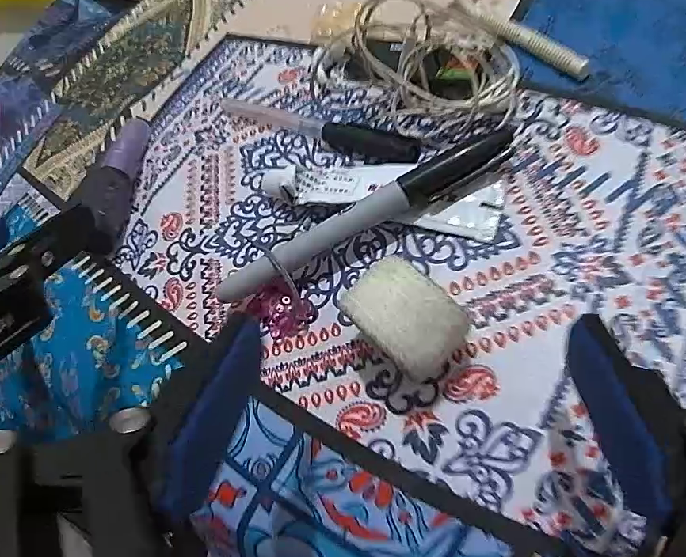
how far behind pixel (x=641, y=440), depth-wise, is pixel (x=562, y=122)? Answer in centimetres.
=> 11.5 centimetres
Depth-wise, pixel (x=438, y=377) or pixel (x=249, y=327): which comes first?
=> pixel (x=249, y=327)
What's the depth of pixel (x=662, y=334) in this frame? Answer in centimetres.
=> 13.6 centimetres
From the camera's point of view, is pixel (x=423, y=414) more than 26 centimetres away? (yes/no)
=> no
